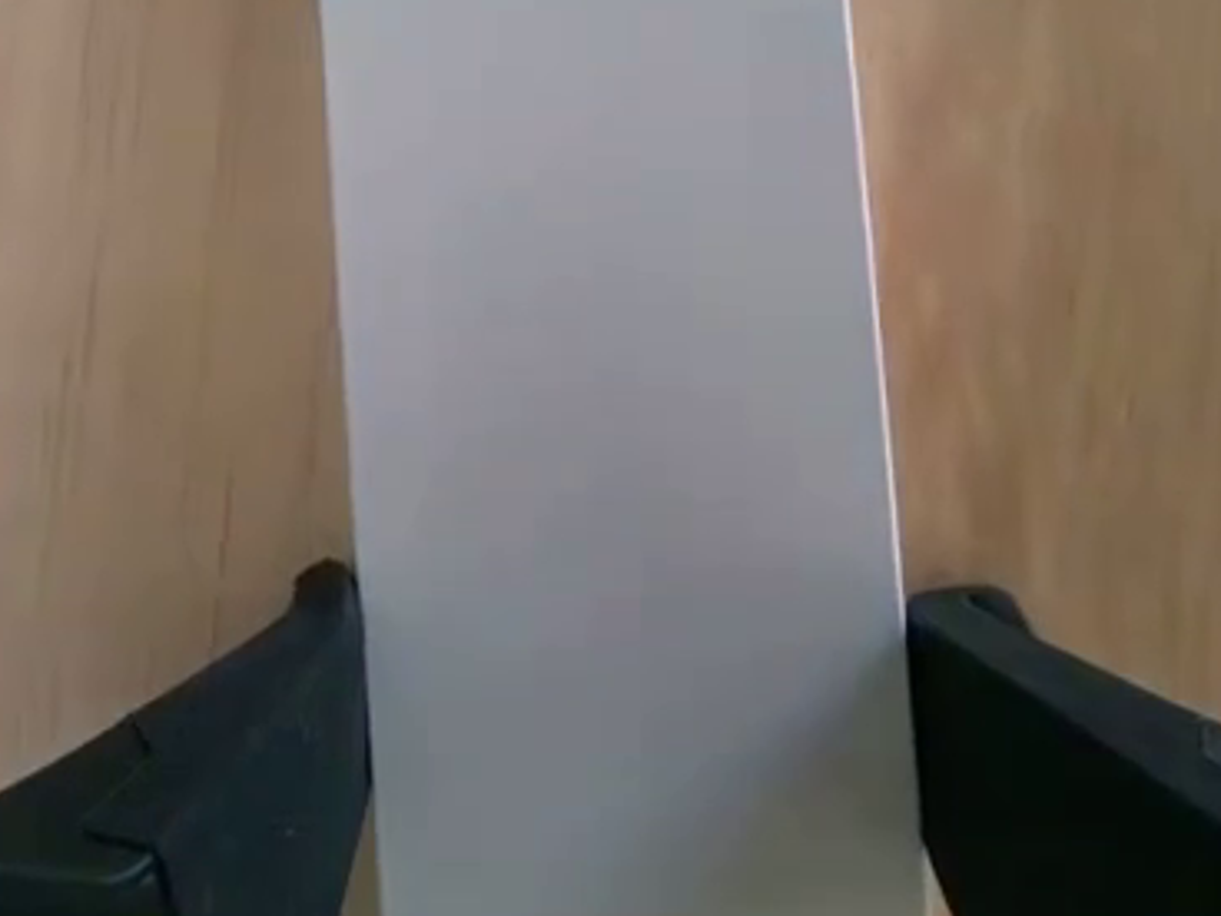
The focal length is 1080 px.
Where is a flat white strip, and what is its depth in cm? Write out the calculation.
Position in the image: (602, 247)
Endpoints: (353, 467), (886, 428)
Size in the image = √((886 - 353)² + (467 - 428)²) = 534 px
Physical size ≈ 4.7 cm
Depth = focal length · physical size / size in the image = 1080 · 4.7 / 534 = 9.5 cm
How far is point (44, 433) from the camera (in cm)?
10.1
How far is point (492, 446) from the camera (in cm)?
9.6
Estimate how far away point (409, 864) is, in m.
0.094
